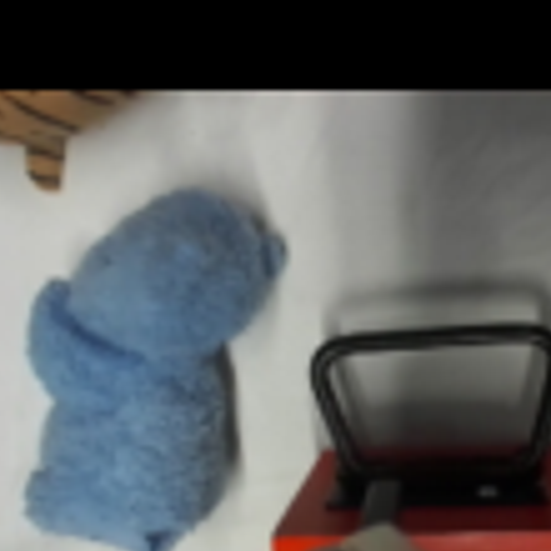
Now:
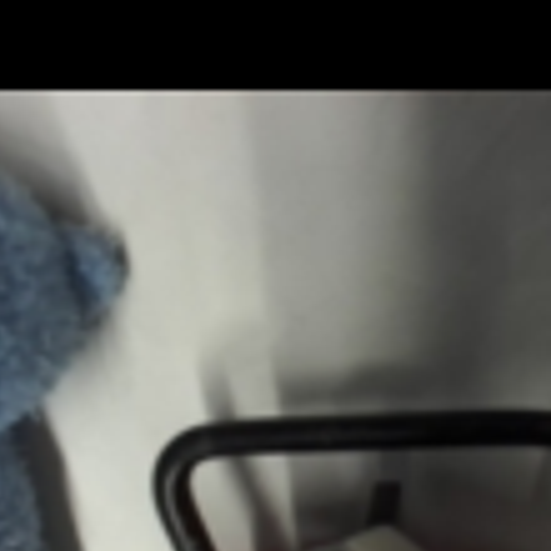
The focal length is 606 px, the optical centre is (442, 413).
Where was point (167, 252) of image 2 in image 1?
[309, 248]
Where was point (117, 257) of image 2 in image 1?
[282, 250]
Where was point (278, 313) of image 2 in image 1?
[369, 281]
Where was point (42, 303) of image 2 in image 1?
[259, 271]
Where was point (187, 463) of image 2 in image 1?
[331, 356]
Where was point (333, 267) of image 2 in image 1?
[401, 253]
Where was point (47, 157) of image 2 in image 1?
[248, 198]
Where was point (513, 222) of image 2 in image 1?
[501, 225]
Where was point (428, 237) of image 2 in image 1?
[455, 235]
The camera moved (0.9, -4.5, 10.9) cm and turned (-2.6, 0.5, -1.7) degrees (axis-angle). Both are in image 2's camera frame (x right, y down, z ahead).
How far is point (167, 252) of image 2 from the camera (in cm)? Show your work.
Same point in image 1: (309, 248)
Lens distortion: small
With the camera's turn undone = (309, 248) rotated by (2.6, -0.5, 1.7) degrees = (307, 214)
Disparity in x = 307 - 167 = 140 px
Pixels from centre = 307 - 442 = -135 px
Depth = (focal length * move right - pixels from centre * move ahead) / disparity = (606 * 0.9 - (-135) * 10.9) / 140 = (545.4 - (-1471.5)) / 140 = 2016.9 / 140 = 14.4 cm
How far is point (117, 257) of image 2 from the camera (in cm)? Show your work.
Same point in image 1: (282, 250)
Lens distortion: small
With the camera's turn undone = (282, 250) rotated by (2.6, -0.5, 1.7) degrees = (280, 215)
Disparity in x = 280 - 117 = 163 px
Pixels from centre = 280 - 442 = -162 px
Depth = (focal length * move right - pixels from centre * move ahead) / disparity = (606 * 0.9 - (-162) * 10.9) / 163 = (545.4 - (-1765.8)) / 163 = 2311.2 / 163 = 14.2 cm
